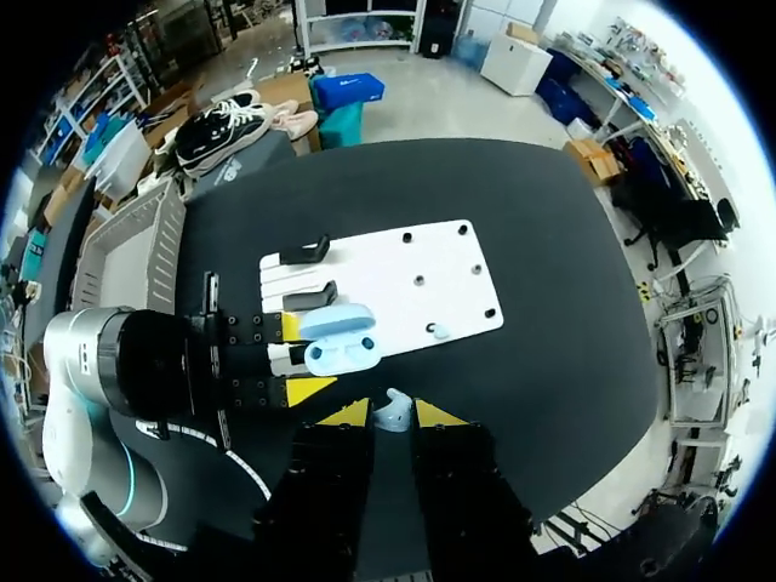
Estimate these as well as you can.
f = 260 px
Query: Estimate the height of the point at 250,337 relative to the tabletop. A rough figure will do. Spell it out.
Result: Fourteen centimetres
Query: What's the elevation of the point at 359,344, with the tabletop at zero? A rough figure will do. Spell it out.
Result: Fifteen centimetres
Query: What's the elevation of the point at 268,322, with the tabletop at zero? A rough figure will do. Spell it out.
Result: Fifteen centimetres
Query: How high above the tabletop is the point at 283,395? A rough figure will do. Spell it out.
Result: Fourteen centimetres
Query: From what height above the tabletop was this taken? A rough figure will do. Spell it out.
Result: Thirty-one centimetres
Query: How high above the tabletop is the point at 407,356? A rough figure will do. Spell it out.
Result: Zero centimetres
